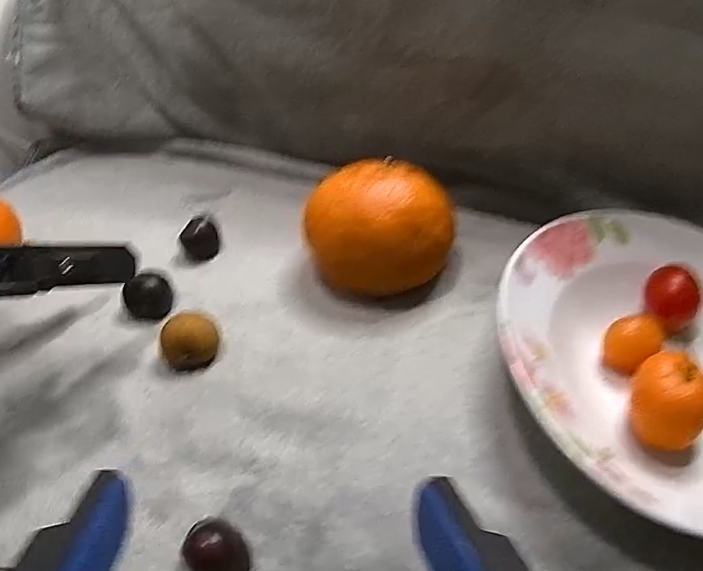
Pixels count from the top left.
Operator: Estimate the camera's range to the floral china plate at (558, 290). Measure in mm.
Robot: It's roughly 222 mm from the lens.
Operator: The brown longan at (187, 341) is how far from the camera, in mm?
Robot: The brown longan at (187, 341) sits about 212 mm away.
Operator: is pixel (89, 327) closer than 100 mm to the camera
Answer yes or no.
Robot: no
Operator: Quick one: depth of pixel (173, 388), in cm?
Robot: Approximately 21.0 cm.
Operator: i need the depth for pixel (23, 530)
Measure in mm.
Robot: The camera is 151 mm from pixel (23, 530).
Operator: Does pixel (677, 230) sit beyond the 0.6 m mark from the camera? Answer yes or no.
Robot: no
